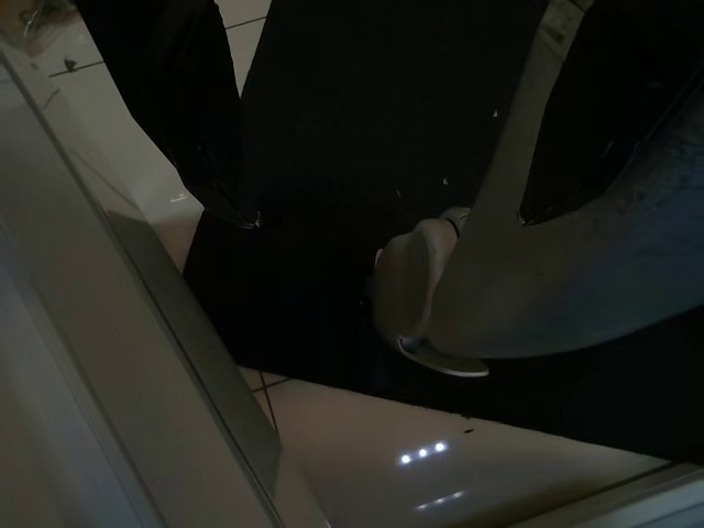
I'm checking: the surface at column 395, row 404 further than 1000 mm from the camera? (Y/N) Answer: N
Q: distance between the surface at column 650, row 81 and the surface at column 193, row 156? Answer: ~79 mm
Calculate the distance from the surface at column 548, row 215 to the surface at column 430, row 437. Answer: It comes to 589 mm.
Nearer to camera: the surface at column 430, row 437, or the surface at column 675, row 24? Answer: The surface at column 675, row 24.
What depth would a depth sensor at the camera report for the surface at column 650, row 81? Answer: About 69 mm from the camera.
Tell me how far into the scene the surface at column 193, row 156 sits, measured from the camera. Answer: I'd say 81 mm.
